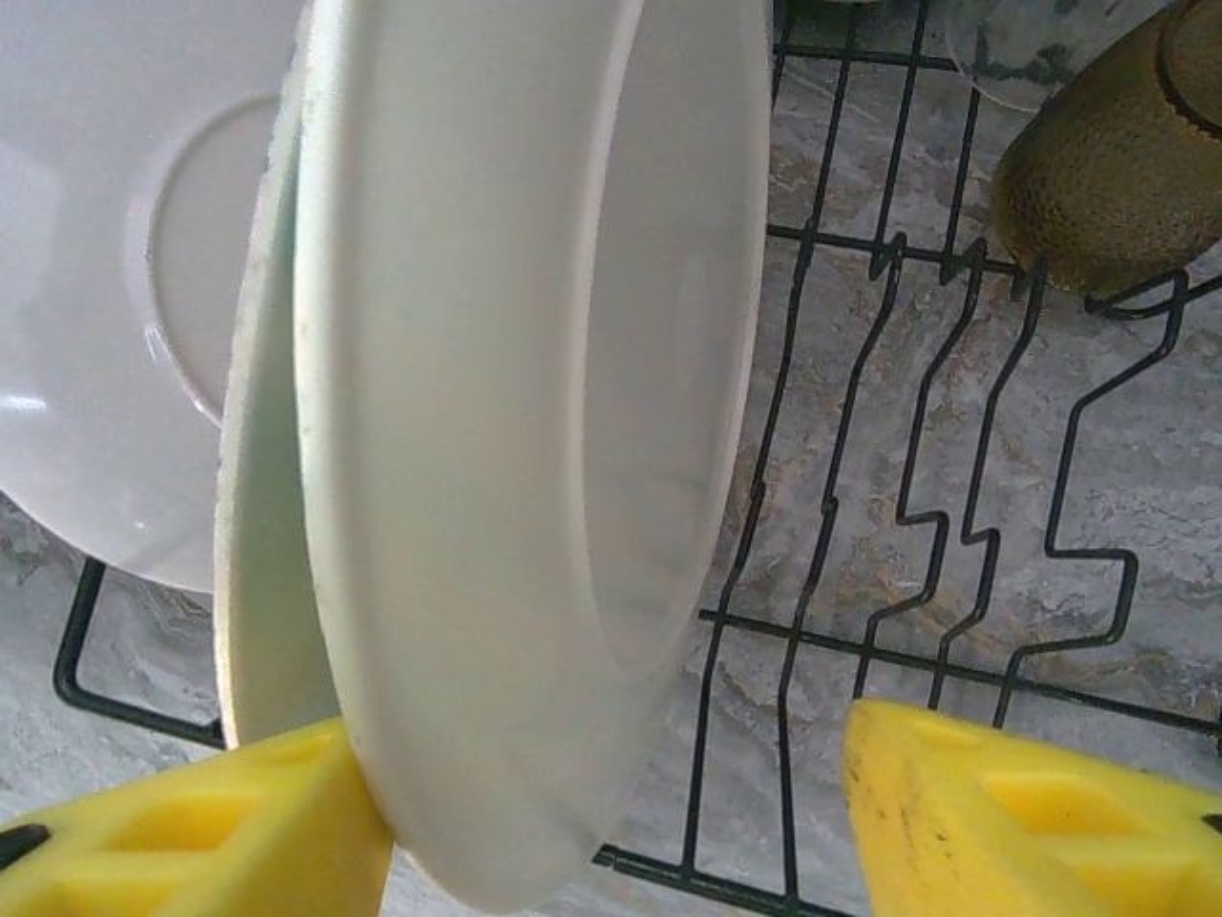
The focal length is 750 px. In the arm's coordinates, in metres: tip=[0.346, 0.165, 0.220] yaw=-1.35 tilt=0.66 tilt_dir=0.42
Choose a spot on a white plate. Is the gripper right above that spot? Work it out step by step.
White plate: at (537, 172)
Going straight down, the gripper lands at: (700, 653)
Error right in the picture ≈ -0.005 m
Error up in the picture ≈ 0.065 m
Picture right, in the arm's axes = (cos(yaw), sin(yaw)) = (cos(-1.35), sin(-1.35)) = (0.219, -0.976)
Picture up, in the arm's axes = (-sin(yaw), cos(yaw)) = (0.976, 0.219)
Move = error right * picture right + error up * picture up = -0.005 * (0.219, -0.976) + 0.065 * (0.976, 0.219) = (0.062, 0.019) m
Goal = tip + move = (0.346, 0.165) + (0.062, 0.019) = (0.408, 0.184) m
Distance to move = sqrt(0.062^2 + 0.019^2) = 0.065 m
Lined up (within 0.02 m)? 0.065 >= 0.02, so no
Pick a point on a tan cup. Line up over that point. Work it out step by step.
Tan cup: at (1110, 182)
Going straight down, the gripper lands at: (700, 653)
Error right in the picture ≈ 0.129 m
Error up in the picture ≈ 0.136 m
Picture right, in the arm's axes = (cos(yaw), sin(yaw)) = (cos(-1.35), sin(-1.35)) = (0.219, -0.976)
Picture up, in the arm's axes = (-sin(yaw), cos(yaw)) = (0.976, 0.219)
Move = error right * picture right + error up * picture up = 0.129 * (0.219, -0.976) + 0.136 * (0.976, 0.219) = (0.161, -0.096) m
Goal = tip + move = (0.346, 0.165) + (0.161, -0.096) = (0.507, 0.069) m
Distance to move = sqrt(0.161^2 + (-0.096)^2) = 0.187 m
Lined up to begin with (within 0.02 m)? 0.187 >= 0.02, so no
